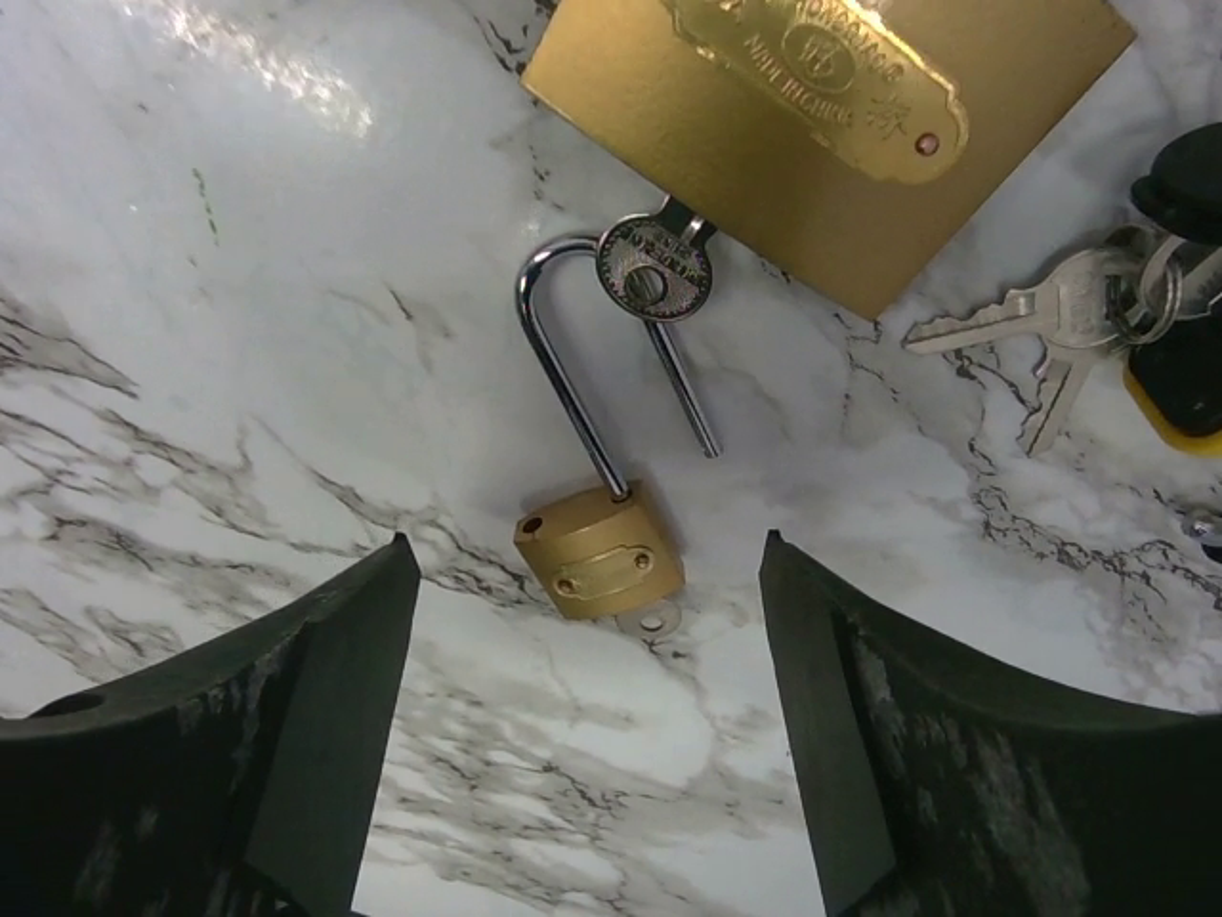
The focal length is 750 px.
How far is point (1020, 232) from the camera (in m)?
0.125
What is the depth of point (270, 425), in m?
0.160
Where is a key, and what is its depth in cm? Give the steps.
Pixel: (655, 268)
Opposite edges: (596, 257), (710, 262)
Size in pixels = √((710 - 596)² + (262 - 257)²) = 114 px
True size ≈ 1.9 cm
Distance = focal length · true size / size in pixels = 750 · 1.9 / 114 = 12.5 cm
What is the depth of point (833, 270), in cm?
11.6
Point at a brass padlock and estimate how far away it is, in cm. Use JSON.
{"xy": [600, 549], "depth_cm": 15.8}
